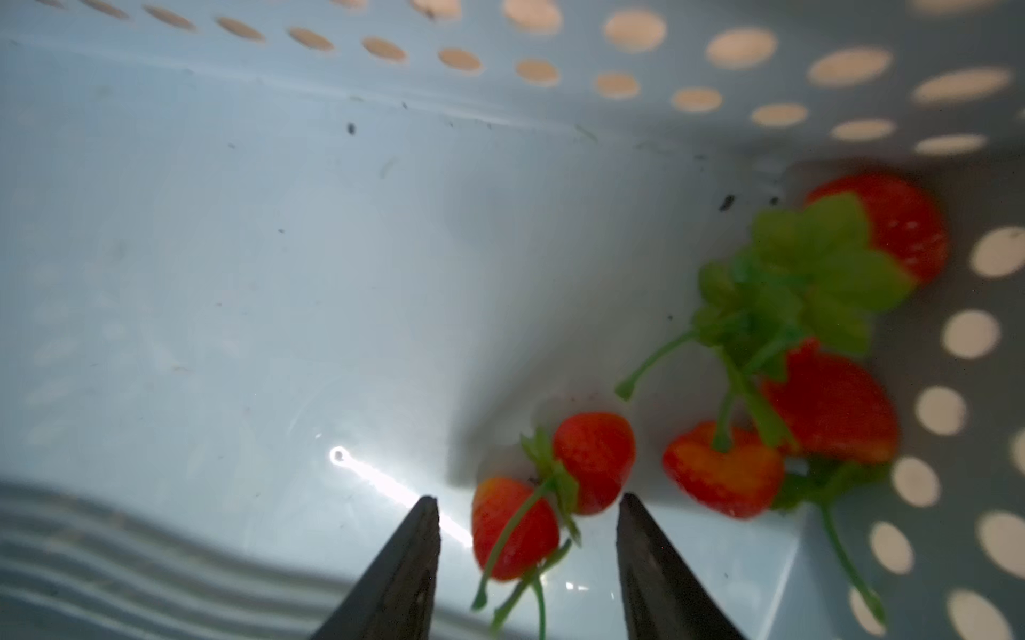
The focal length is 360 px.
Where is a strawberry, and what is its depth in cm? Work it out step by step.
Location: (734, 481)
Opposite edges: (704, 504), (743, 430)
Apparent span = sqrt((743 - 704)^2 + (504 - 430)^2) = 84 px
Physical span ≈ 2.1 cm
Depth = focal length * physical span / apparent span = 360 * 2.1 / 84 = 9.0 cm
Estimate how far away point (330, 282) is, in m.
0.10
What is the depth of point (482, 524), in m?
0.10
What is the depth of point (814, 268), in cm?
7.5
